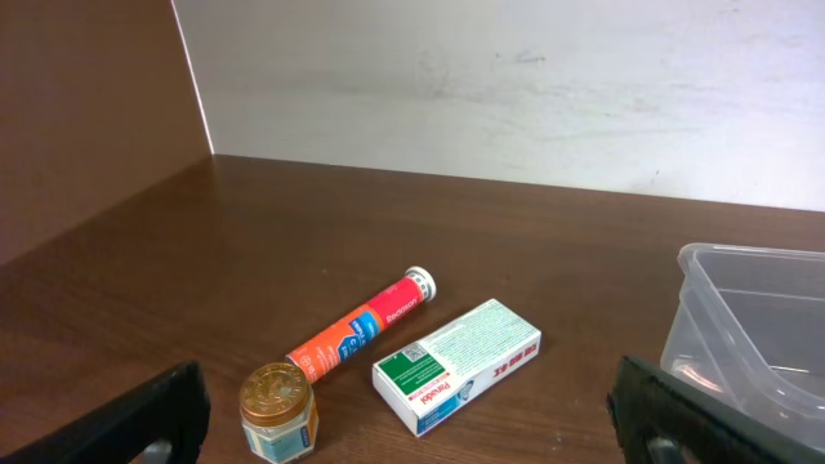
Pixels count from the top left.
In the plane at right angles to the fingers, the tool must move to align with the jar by 7 cm to the left and 12 cm down.
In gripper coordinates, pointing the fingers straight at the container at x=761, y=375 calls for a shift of 16 cm to the right and 7 cm down.
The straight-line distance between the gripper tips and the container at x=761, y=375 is 19 cm.
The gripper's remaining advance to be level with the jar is 9 cm.
